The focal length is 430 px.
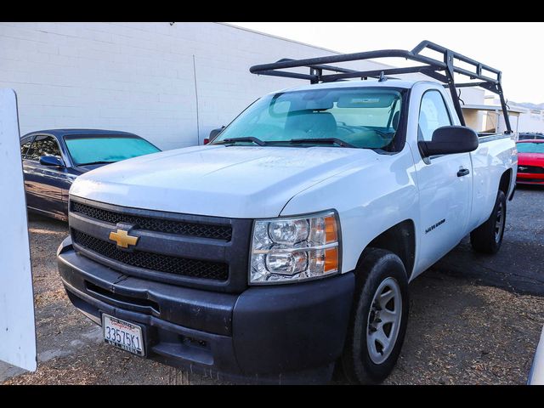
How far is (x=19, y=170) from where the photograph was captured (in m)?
2.07

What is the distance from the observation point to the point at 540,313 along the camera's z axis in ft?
11.8

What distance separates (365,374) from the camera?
91.4 inches

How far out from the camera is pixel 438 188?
124 inches

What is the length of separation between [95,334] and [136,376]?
2.49ft

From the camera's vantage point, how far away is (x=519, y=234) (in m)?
6.38

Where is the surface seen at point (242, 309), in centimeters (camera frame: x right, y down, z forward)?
(-13, 46, 187)

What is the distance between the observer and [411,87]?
10.8 ft

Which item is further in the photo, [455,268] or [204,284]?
[455,268]

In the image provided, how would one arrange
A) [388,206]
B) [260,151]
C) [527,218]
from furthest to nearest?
[527,218] → [260,151] → [388,206]

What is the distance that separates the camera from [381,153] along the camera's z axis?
8.93 feet

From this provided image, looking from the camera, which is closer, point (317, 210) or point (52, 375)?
point (317, 210)

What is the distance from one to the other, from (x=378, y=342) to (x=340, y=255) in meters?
0.83

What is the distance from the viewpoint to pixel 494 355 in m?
2.92

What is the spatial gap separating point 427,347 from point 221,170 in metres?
1.94

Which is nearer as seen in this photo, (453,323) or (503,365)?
(503,365)

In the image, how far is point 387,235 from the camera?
2.67 metres

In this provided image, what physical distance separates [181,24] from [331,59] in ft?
31.6

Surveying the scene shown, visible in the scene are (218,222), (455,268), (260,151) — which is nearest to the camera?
(218,222)

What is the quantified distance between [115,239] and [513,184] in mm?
5312

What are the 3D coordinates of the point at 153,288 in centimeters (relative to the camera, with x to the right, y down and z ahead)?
(-59, 42, 213)

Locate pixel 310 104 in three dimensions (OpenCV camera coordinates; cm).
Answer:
(31, -80, 346)

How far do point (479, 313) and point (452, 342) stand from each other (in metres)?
0.65
